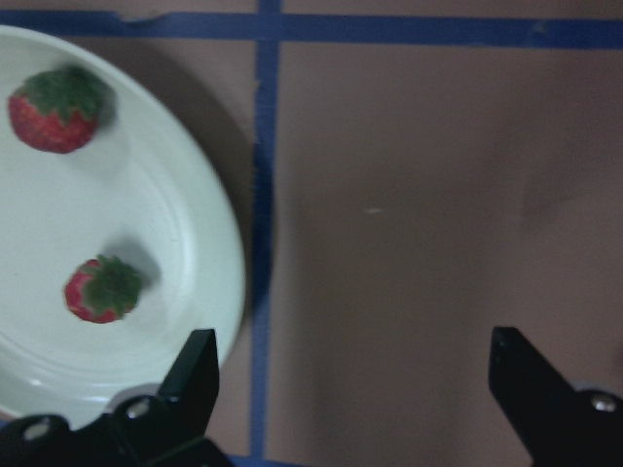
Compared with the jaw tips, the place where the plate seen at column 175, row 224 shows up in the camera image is higher.
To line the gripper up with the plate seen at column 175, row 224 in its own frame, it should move 7.7 cm left and 3.2 cm up.
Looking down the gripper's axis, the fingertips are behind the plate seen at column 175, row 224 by 5.0 cm.
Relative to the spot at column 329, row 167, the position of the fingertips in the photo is lower.
